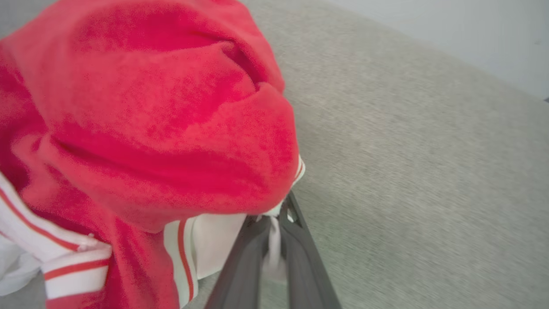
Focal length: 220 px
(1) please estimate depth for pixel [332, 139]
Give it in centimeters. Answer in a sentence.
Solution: Seen from the camera, pixel [332, 139] lies at a depth of 17.8cm.
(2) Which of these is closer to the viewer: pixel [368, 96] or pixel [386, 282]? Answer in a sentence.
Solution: Between pixel [386, 282] and pixel [368, 96], the nearer to the camera turns out to be pixel [386, 282].
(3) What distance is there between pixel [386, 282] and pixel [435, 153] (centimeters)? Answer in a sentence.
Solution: A string stretched from pixel [386, 282] to pixel [435, 153] would measure 11.0cm.
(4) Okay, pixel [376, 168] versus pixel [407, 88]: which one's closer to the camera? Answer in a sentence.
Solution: In the comparison between pixel [376, 168] and pixel [407, 88], the closer to the camera is pixel [376, 168].
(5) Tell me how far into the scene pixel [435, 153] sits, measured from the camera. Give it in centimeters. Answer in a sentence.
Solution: From the viewpoint of this photo, pixel [435, 153] is 18.1cm away.
